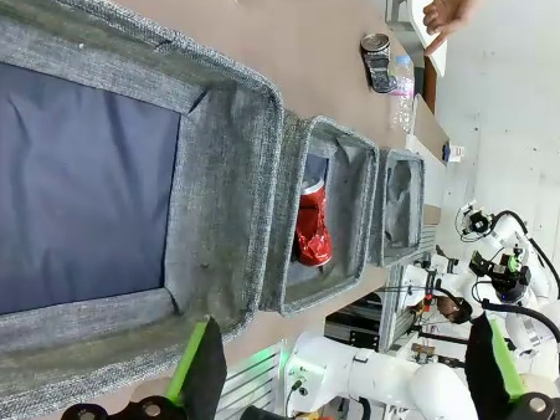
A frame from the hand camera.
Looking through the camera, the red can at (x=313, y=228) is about 59.8 centimetres away.
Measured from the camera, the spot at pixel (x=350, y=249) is 70.9 centimetres away.
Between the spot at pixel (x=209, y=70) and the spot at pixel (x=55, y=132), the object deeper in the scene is the spot at pixel (x=209, y=70).
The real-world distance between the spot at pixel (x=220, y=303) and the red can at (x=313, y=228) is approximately 22.1 centimetres.
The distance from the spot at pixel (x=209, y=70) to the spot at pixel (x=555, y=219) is 361.7 centimetres.
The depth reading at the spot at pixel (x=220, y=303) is 41.3 centimetres.
